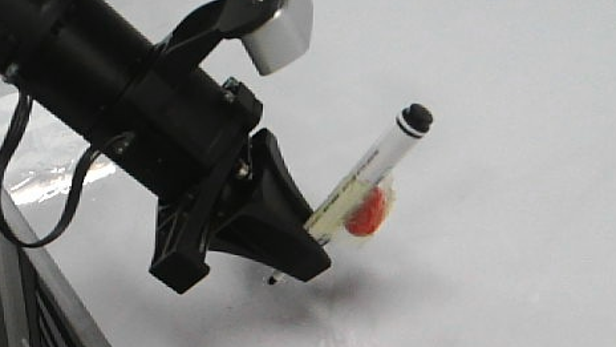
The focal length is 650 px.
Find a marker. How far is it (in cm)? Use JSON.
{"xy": [397, 141], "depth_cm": 29.7}
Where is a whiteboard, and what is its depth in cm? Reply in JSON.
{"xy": [486, 327], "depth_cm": 35.0}
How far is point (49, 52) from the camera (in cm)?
27.4
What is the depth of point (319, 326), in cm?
41.4
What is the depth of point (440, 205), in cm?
39.3
